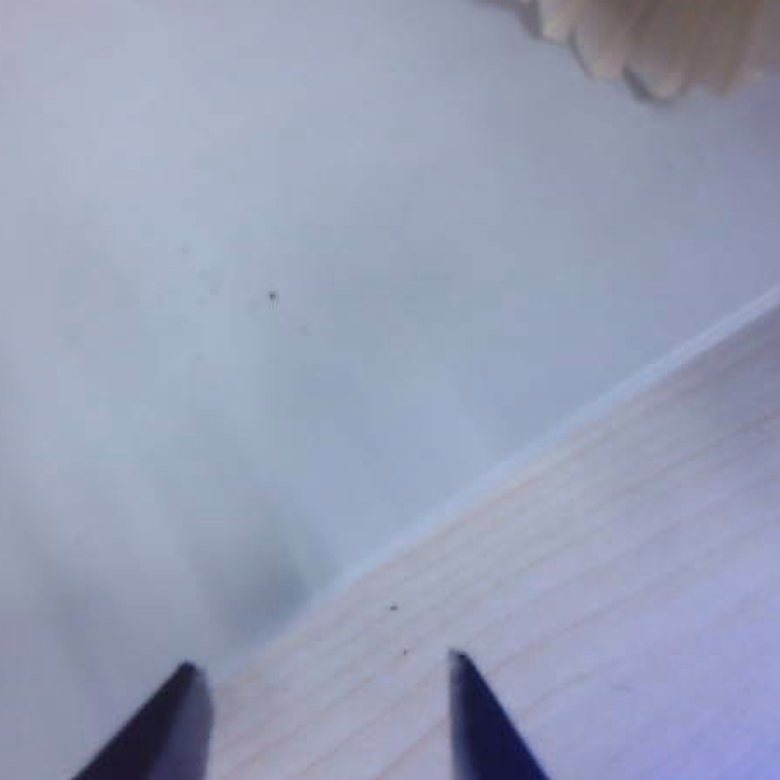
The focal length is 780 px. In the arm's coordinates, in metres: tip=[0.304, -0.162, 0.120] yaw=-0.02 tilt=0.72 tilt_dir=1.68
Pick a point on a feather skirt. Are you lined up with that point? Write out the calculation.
Feather skirt: at (685, 7)
Spot straight below the gripper: (410, 603)
Offset right in the picture ≈ 0.058 m
Offset up in the picture ≈ 0.120 m
Picture right, in the arm's axes = (cos(yaw), sin(yaw)) = (cos(-0.02), sin(-0.02)) = (1.000, -0.020)
Picture up, in the arm's axes = (-sin(yaw), cos(yaw)) = (0.020, 1.000)
Move = offset right × picture right + offset up × picture up = 0.058 × (1.000, -0.020) + 0.120 × (0.020, 1.000) = (0.060, 0.119) m
Goal = tip + move = (0.304, -0.162) + (0.060, 0.119) = (0.364, -0.043) m
Distance to move = √(0.060² + 0.119²) = 0.133 m
Lined up (within 0.02 m)? 0.133 ≥ 0.02, so no
